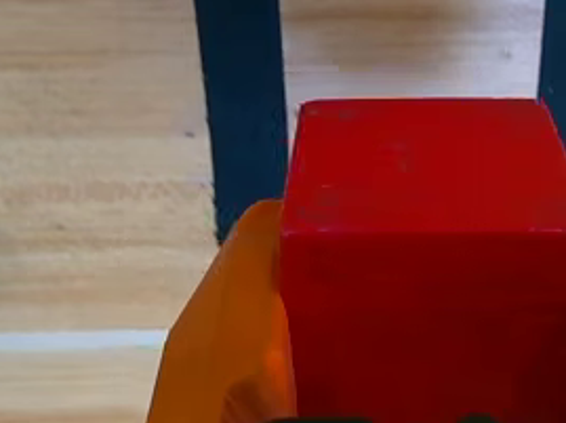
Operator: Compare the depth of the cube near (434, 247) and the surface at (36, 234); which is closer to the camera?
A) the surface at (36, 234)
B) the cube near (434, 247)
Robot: B
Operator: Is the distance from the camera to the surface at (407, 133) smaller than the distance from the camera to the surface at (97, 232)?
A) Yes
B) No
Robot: A
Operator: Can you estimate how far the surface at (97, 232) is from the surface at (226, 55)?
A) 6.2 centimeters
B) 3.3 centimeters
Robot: A
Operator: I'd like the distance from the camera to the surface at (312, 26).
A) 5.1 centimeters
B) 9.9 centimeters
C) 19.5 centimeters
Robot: C
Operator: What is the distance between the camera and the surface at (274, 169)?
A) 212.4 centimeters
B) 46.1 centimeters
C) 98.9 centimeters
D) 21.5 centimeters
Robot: D
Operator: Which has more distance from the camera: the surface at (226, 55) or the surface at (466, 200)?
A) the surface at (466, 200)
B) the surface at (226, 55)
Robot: B
